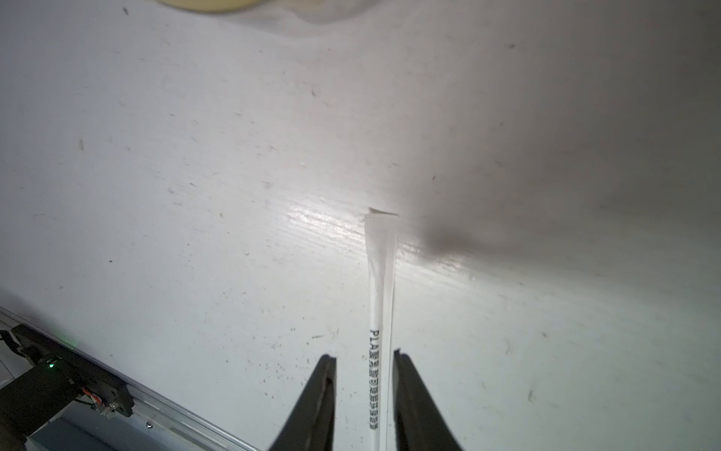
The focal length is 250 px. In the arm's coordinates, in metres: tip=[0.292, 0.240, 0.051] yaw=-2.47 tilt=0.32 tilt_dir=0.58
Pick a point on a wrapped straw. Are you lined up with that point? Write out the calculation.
Wrapped straw: pixel (380, 273)
Where the gripper would land: (388, 294)
Gap right in the image ~ -0.004 m
Gap up in the image ~ 0.011 m
Image right, in the arm's axes = (cos(yaw), sin(yaw)) = (cos(-2.47), sin(-2.47)) = (-0.783, -0.622)
Image up, in the arm's axes = (-sin(yaw), cos(yaw)) = (0.622, -0.783)
Move = gap right * image right + gap up * image up = -0.004 * (-0.783, -0.622) + 0.011 * (0.622, -0.783) = (0.010, -0.006) m
New position = tip + move = (0.292, 0.240) + (0.010, -0.006) = (0.302, 0.234) m
Length of the move = sqrt(0.010**2 + (-0.006)**2) = 0.012 m
Lined up (within 0.02 m)? 0.012 < 0.02, so yes
